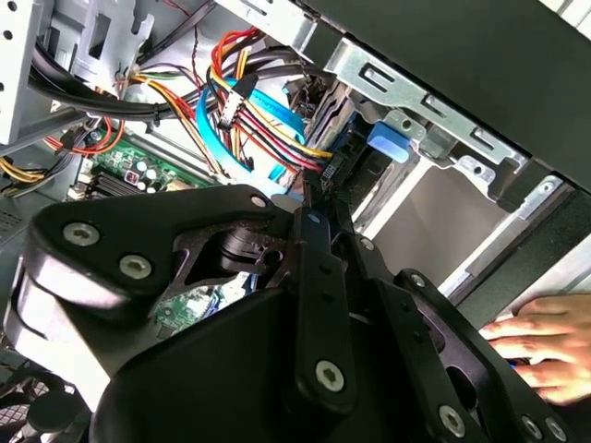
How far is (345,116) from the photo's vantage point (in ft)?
0.522

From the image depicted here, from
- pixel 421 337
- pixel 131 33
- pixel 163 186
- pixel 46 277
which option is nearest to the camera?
pixel 46 277

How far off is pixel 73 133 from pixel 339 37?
0.230 m

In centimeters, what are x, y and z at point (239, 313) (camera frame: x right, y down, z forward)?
(-1.2, 2.0, 7.9)

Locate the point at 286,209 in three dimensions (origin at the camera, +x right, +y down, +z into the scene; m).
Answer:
(-0.003, -0.004, 0.130)

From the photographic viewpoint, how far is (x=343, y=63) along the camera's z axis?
4.87 inches

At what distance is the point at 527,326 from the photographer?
1.192 ft

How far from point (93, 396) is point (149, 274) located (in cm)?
2.4

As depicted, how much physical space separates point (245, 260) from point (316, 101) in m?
0.180

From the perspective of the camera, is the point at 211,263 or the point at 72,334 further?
the point at 211,263

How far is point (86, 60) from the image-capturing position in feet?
0.757

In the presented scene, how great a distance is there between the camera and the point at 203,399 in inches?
2.31

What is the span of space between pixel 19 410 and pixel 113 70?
1.026ft

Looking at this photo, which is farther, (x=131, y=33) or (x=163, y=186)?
(x=163, y=186)

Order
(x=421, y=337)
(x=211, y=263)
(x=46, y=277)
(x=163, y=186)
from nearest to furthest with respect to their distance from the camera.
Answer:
1. (x=46, y=277)
2. (x=421, y=337)
3. (x=211, y=263)
4. (x=163, y=186)

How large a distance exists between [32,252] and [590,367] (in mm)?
440

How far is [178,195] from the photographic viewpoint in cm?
9.5

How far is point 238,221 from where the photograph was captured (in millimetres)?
104

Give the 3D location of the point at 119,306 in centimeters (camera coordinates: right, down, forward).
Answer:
(-3.2, 1.6, 6.6)

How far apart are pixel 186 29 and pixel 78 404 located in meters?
0.339

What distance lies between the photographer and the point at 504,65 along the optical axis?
0.116 metres

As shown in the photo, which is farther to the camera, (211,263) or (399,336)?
(211,263)

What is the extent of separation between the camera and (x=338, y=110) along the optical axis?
0.633ft
